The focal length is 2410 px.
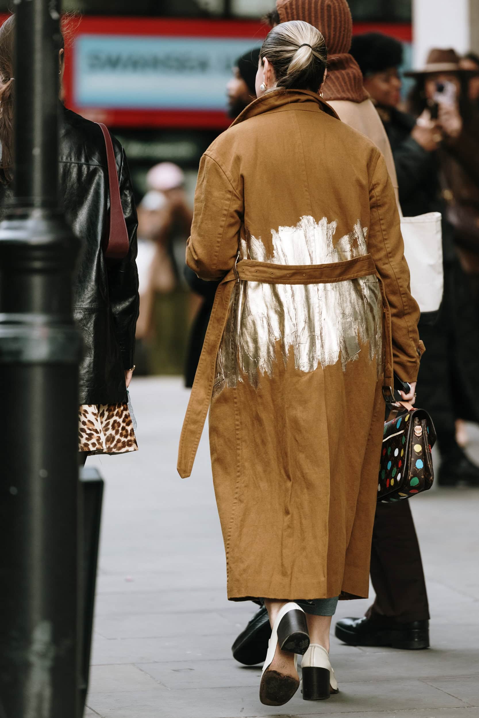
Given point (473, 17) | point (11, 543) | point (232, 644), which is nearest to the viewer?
point (11, 543)

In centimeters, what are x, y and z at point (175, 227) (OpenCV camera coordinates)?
(-80, -162, 2980)

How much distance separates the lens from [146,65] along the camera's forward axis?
34.1 m

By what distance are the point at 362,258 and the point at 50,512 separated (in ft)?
7.70

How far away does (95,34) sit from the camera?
33146mm

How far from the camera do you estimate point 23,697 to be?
16.1 feet

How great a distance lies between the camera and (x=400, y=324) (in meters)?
7.27

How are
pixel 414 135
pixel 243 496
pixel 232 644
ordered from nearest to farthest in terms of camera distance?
1. pixel 243 496
2. pixel 232 644
3. pixel 414 135

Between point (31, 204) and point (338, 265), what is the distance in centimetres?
195

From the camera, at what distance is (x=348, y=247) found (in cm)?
700

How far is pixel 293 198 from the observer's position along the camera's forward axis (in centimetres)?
689

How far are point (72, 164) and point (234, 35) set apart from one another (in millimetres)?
27244

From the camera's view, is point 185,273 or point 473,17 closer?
point 185,273

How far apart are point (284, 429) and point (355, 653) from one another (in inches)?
61.0

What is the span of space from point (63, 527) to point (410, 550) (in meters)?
3.47

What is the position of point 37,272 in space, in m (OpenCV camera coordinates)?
(-0.42, -0.18, 5.00)

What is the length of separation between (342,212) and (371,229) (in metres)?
0.25

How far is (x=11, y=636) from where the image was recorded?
4.92m

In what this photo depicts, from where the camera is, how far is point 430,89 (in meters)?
14.3

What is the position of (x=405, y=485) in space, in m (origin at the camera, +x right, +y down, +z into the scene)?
(0.49, 0.38, 7.15)

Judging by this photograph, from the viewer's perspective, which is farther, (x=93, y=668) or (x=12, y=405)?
(x=93, y=668)

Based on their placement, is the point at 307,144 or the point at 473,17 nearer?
the point at 307,144

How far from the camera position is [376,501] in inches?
294
